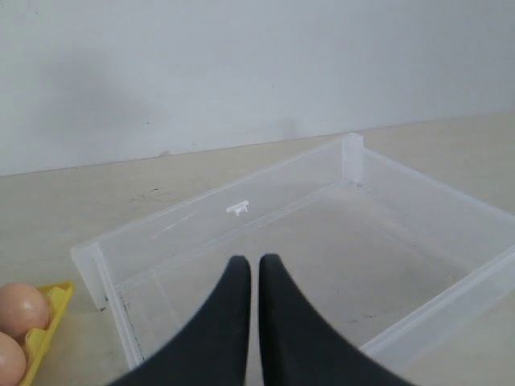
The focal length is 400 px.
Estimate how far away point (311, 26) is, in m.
0.599
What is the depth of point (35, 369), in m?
0.316
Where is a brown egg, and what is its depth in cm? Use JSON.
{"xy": [24, 305], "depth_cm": 33.4}
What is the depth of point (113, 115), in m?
0.683
